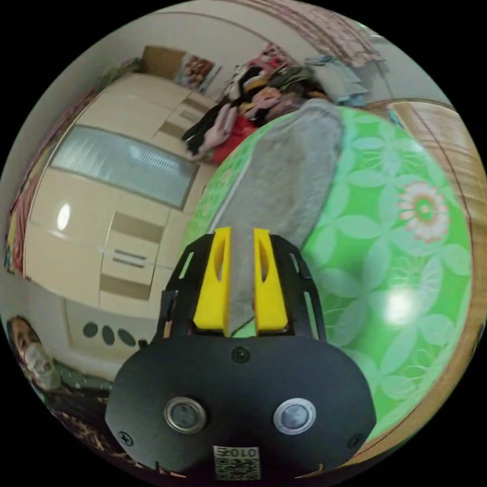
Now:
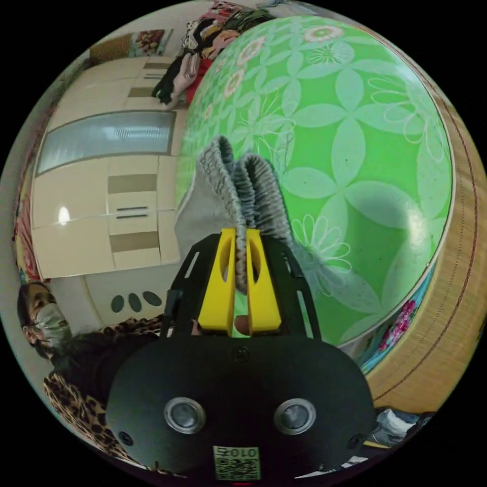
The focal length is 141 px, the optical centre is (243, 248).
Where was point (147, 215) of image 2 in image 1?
[143, 267]
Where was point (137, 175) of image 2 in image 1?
[144, 222]
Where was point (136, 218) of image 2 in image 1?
[132, 266]
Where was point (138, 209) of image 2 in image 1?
[136, 258]
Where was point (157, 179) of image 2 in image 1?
[163, 232]
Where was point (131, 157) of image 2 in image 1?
[143, 200]
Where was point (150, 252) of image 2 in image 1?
[137, 303]
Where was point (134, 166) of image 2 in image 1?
[143, 211]
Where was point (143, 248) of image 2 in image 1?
[131, 297]
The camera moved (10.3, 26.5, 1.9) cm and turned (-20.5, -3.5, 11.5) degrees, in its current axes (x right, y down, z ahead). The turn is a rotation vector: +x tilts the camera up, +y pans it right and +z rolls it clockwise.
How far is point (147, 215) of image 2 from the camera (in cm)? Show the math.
In image 1: (143, 267)
Lens distortion: too large to triangulate
Estimated depth ~ 125.6 cm
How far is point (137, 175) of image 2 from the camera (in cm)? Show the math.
In image 1: (144, 222)
Lens distortion: too large to triangulate
Estimated depth ~ 108.7 cm
